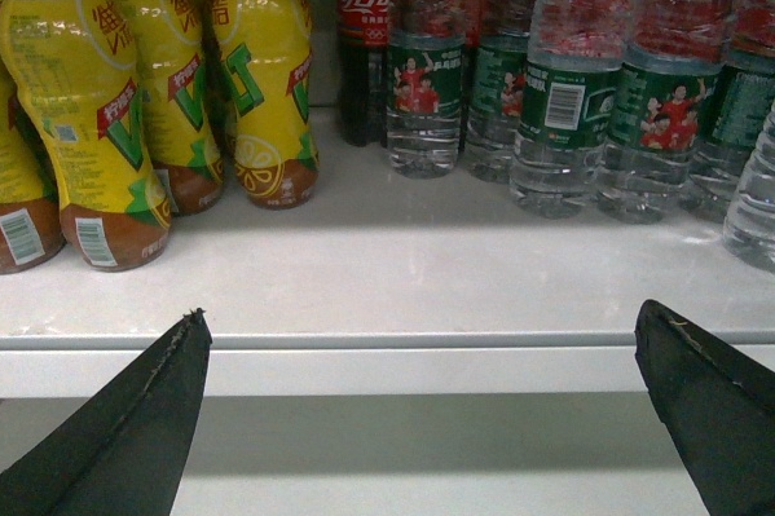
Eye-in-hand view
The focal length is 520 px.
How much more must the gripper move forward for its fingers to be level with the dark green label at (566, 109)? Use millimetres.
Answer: 273mm
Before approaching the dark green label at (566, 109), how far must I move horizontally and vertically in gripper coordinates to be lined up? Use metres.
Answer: Right: 0.128m / down: 0.047m
